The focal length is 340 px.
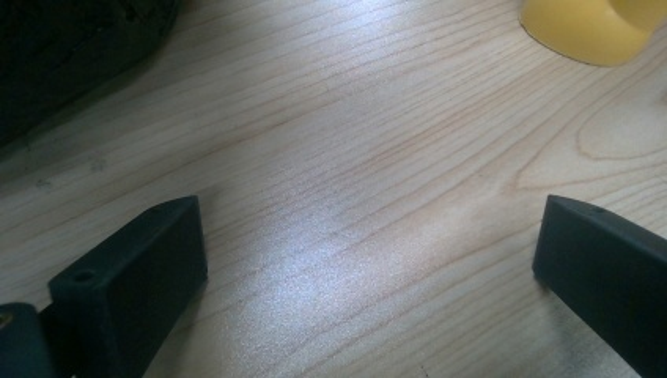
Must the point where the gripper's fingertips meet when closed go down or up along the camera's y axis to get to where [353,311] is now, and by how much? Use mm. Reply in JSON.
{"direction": "down", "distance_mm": 26}

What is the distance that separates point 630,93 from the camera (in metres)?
0.126

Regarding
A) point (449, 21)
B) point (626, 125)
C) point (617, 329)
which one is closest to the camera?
point (617, 329)

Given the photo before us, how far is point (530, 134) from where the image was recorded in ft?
0.389

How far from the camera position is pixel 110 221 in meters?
0.102

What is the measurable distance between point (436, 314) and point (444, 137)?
5.8cm

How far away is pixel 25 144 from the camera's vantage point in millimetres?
112

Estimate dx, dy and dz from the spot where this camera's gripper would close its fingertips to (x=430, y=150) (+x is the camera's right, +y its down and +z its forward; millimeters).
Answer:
(23, -21, 3)

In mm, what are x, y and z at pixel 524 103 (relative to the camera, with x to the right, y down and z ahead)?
(70, -31, 125)

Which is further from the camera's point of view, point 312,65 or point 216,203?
point 312,65

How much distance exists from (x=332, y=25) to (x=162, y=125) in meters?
0.078

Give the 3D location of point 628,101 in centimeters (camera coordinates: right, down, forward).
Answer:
(10.8, -3.2, 12.5)

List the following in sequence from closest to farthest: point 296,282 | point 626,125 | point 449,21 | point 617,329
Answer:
1. point 617,329
2. point 296,282
3. point 626,125
4. point 449,21

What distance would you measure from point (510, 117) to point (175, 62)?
0.126 metres

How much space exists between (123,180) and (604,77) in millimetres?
176

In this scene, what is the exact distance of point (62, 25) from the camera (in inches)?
3.35

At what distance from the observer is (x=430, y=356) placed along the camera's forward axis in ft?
0.294

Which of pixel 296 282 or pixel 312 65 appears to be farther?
pixel 312 65

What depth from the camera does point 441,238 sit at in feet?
0.338

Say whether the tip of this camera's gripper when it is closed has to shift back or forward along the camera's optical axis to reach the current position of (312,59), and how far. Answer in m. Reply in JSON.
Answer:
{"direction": "forward", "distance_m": 0.020}

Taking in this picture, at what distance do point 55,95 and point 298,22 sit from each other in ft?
0.296

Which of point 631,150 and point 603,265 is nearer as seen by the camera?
point 603,265

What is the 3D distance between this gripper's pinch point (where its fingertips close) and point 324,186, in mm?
15

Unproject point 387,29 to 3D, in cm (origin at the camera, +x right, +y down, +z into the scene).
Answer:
(2.2, -6.6, 14.1)

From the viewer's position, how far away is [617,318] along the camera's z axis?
6.6 centimetres

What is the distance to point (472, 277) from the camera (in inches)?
3.86

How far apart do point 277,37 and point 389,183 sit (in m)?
0.078
